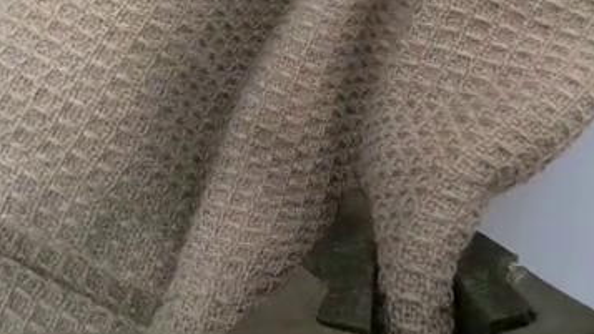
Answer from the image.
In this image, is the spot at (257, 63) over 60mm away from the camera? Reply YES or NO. YES
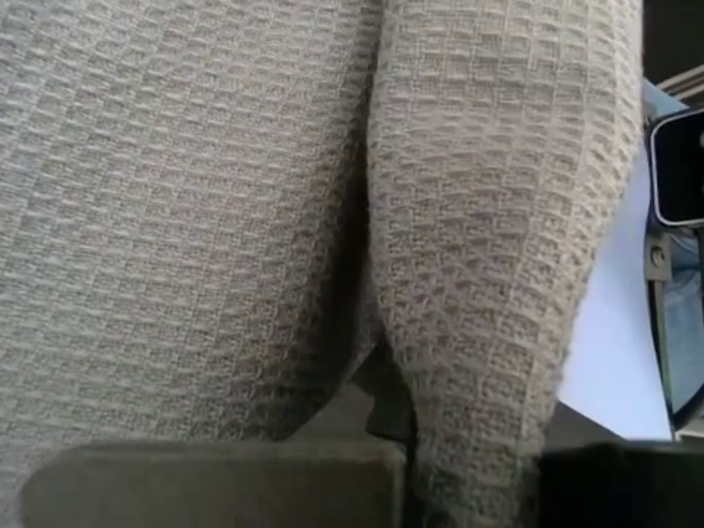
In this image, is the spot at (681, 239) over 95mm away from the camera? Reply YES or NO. YES
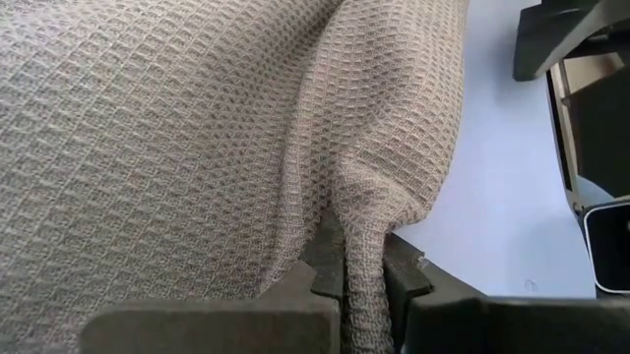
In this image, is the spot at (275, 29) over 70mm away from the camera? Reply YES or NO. YES
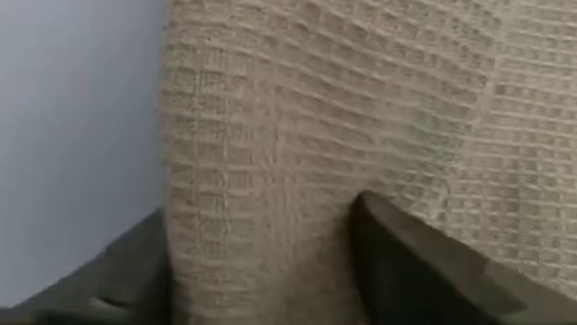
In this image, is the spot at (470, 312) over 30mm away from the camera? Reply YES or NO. YES
